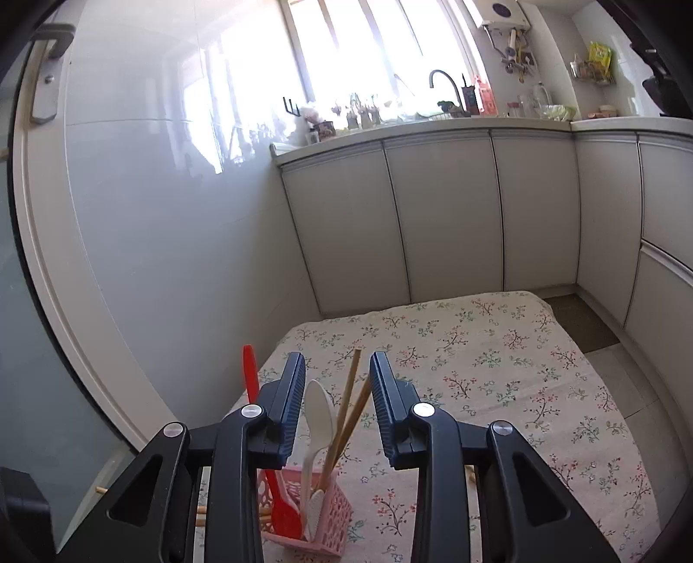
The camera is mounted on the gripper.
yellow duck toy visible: Nope
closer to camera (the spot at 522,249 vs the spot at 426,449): The spot at 426,449
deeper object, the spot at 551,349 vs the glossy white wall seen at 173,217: The glossy white wall seen at 173,217
